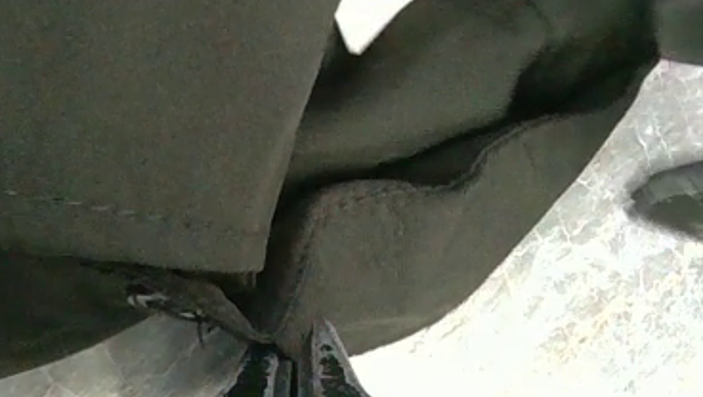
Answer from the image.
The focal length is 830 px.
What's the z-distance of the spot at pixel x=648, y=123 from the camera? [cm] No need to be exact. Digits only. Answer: 24
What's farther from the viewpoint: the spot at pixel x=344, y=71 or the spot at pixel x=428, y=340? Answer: spot at pixel x=428, y=340
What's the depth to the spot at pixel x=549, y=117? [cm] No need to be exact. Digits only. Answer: 17
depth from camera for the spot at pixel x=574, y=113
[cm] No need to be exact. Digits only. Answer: 18
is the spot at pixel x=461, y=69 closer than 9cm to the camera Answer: No.
